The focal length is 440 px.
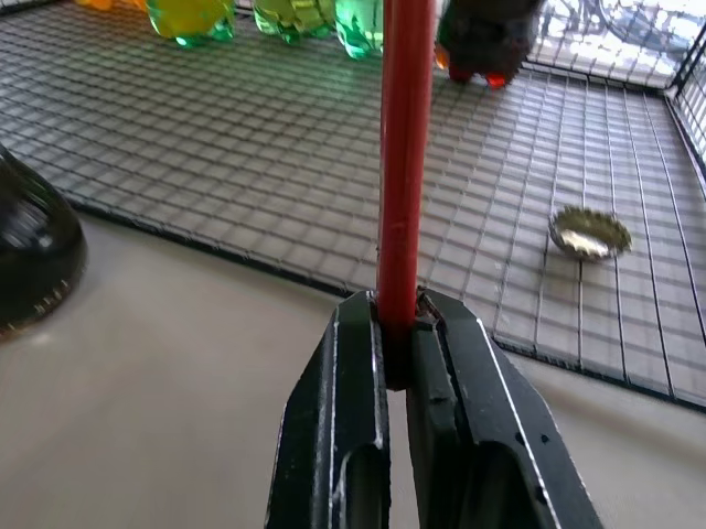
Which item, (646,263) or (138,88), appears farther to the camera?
(138,88)

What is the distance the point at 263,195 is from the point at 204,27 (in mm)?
193

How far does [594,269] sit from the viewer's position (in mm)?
167

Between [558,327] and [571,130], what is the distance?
0.503 feet

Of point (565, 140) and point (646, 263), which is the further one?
point (565, 140)

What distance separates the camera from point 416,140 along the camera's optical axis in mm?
69

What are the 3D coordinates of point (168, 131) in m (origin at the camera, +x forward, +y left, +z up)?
(0.223, 0.093, 0.069)

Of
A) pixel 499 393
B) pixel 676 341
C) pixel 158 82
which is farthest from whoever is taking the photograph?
pixel 158 82

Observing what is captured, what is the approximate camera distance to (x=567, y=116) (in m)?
0.259

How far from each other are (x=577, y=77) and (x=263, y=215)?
0.840ft

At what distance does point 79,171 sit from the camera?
0.195 meters

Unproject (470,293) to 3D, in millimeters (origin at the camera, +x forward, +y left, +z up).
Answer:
(155, -44, -10)

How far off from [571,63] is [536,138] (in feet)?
0.387

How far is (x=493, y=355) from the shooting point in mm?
70

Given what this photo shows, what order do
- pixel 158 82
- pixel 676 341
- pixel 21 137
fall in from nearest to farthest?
pixel 676 341, pixel 21 137, pixel 158 82

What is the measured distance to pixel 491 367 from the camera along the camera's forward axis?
67 mm

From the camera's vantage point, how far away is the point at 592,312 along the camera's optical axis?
0.151 m

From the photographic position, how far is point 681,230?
0.187m

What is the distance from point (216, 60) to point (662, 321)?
0.962 ft

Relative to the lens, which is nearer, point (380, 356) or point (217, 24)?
point (380, 356)

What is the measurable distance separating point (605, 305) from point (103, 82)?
291 mm

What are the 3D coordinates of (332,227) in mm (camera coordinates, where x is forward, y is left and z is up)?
(175, 6, 15)

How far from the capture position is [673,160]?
227 millimetres
